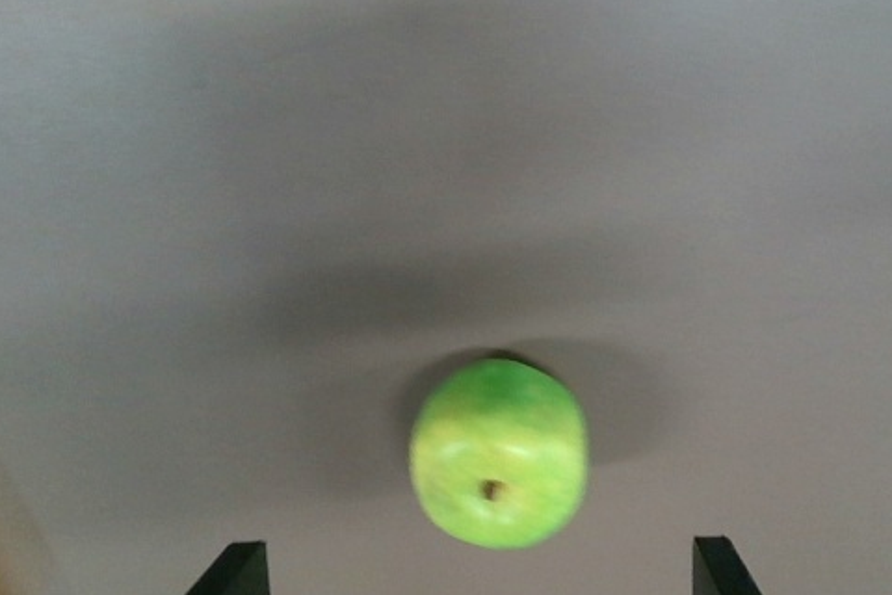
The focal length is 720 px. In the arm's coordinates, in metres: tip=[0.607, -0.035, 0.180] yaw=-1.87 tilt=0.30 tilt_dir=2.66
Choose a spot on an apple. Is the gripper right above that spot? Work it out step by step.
Apple: pixel (497, 449)
Where the gripper would land: (522, 258)
Error right in the image: about -0.008 m
Error up in the image: about -0.060 m
Image right, in the arm's axes = (cos(yaw), sin(yaw)) = (cos(-1.87), sin(-1.87)) = (-0.295, -0.956)
Image up, in the arm's axes = (-sin(yaw), cos(yaw)) = (0.956, -0.295)
Move = error right * image right + error up * image up = -0.008 * (-0.295, -0.956) + (-0.060) * (0.956, -0.295) = (-0.055, 0.025) m
Target = tip + move = (0.607, -0.035) + (-0.055, 0.025) = (0.552, -0.010) m
Length of the move = sqrt((-0.055)^2 + 0.025^2) = 0.060 m
Lined up (within 0.02 m)? 0.060 >= 0.02, so no
